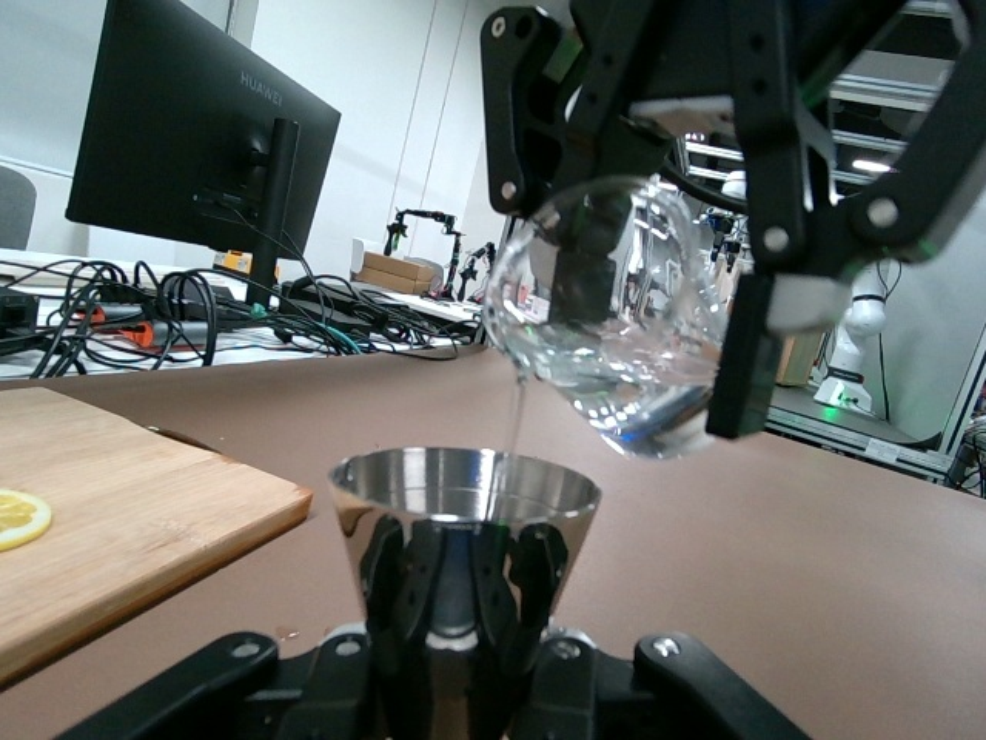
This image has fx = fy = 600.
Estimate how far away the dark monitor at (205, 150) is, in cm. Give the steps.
True size ≈ 31.8 cm
Edge pixels: (188, 242), (228, 35)
Size in pixels = √((228 − 188)² + (242 − 35)²) = 211 px
Depth = focal length × true size / size in pixels = 600 × 31.8 / 211 = 90.4 cm
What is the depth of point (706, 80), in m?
0.157
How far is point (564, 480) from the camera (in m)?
0.117
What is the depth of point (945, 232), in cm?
12.4
